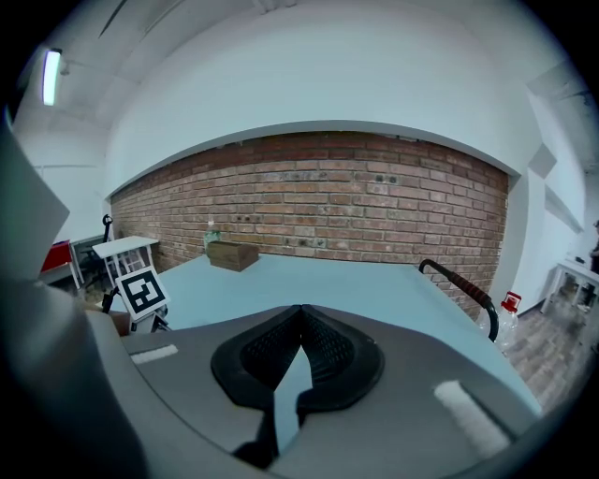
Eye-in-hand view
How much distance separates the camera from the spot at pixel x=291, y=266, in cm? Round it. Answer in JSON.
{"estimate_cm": 67}
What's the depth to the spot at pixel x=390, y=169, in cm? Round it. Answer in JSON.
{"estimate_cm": 60}
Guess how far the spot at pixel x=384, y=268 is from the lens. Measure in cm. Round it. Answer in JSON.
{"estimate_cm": 63}
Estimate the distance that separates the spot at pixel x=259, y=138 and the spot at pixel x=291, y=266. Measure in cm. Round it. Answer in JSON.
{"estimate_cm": 73}
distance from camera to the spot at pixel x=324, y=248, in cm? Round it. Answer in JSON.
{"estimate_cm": 75}
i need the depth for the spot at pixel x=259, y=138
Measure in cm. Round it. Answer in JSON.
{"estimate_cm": 70}
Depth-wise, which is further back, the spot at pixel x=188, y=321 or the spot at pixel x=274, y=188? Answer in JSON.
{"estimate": "spot at pixel x=274, y=188"}
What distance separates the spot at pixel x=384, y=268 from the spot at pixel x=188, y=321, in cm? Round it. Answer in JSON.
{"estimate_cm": 79}
